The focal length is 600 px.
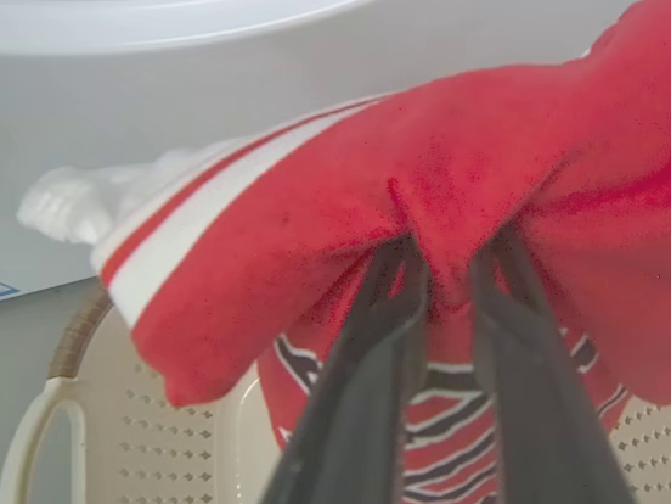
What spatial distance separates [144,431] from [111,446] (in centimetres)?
2.8

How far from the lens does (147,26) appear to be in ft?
0.876

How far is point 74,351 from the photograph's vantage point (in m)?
0.315

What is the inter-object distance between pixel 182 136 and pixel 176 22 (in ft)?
0.235

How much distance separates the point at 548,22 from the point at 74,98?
224 millimetres

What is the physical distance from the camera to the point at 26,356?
48.8 cm

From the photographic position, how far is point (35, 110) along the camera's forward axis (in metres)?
0.295

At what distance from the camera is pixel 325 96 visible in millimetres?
309

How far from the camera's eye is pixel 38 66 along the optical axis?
270 mm

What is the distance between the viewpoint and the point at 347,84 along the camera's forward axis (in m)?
0.302

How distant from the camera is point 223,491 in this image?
412 mm

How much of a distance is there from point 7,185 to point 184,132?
98 mm

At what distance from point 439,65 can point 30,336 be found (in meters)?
0.366

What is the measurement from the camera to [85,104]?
0.295m

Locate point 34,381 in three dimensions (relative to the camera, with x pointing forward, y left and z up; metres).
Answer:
(0.479, 0.206, -0.089)

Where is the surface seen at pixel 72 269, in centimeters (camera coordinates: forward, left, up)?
(45.1, 17.4, -1.0)

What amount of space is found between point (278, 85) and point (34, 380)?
12.05 inches

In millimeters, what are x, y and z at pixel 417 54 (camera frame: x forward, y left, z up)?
(287, -39, 97)
